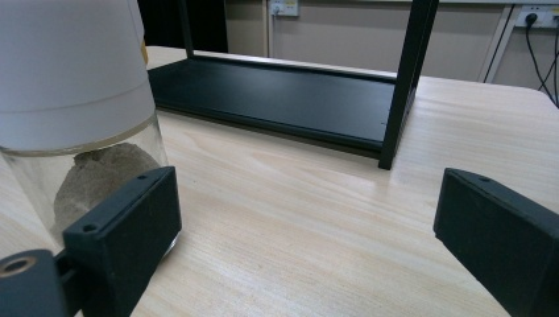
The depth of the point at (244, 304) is seven inches.
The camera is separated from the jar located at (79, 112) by five inches.
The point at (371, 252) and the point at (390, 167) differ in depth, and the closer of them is the point at (371, 252).
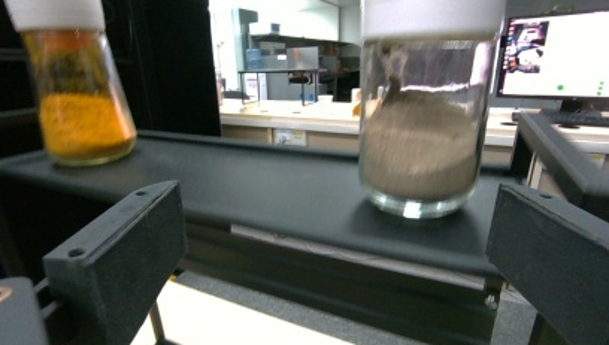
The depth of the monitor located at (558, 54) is sixty inches.
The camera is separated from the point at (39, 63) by eight inches.
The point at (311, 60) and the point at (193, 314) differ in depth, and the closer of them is the point at (193, 314).
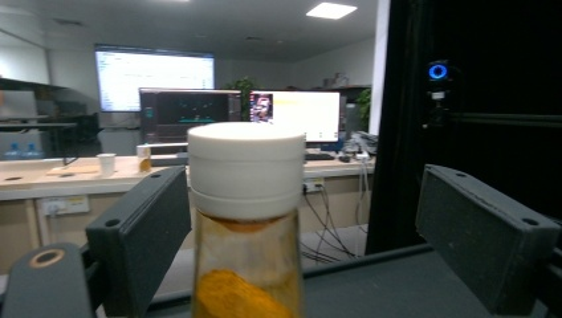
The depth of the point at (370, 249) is fifty-two inches.
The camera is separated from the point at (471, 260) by three inches.
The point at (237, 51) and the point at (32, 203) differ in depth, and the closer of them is the point at (32, 203).
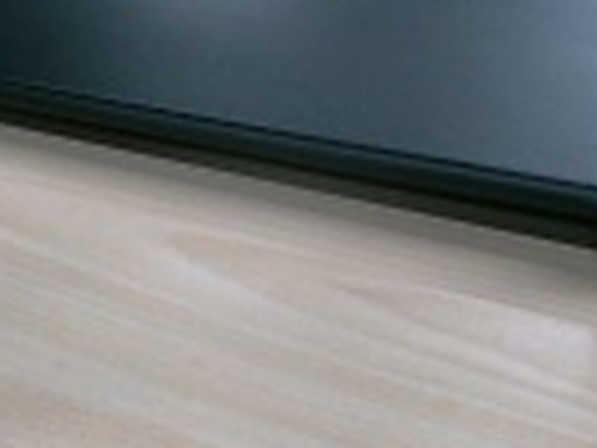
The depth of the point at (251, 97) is fifteen inches.
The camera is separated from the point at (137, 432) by nine inches.
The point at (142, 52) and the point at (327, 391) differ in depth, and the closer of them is the point at (327, 391).
